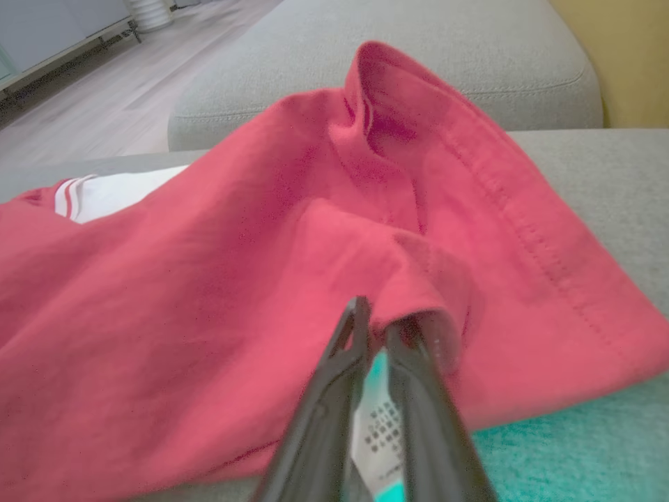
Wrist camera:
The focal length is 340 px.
The distance between the lens and the spot at (272, 423) is 4 inches.
The distance between the lens and the spot at (22, 146) is 64 inches.
The distance between the lens and the spot at (244, 208) is 5 inches.
The distance between the lens and the spot at (451, 77) is 15 inches.
The distance between the lens and the spot at (2, 81) is 73 inches.
The distance between the lens and the spot at (295, 38) is 20 inches.
From the lens, the spot at (131, 385) is about 4 inches away.
The segment joining the spot at (22, 146) and the spot at (295, 38) has a length of 68 inches.
